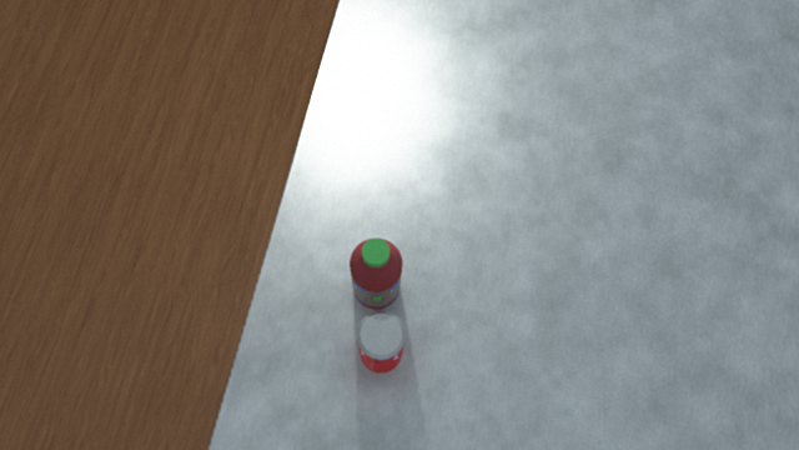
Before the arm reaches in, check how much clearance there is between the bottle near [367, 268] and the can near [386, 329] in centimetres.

2.8 cm.

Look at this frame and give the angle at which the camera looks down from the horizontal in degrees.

71°.

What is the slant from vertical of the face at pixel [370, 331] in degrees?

90°.

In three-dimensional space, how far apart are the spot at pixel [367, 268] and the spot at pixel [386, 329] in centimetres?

7.0 cm.

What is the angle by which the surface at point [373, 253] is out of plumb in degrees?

90°.

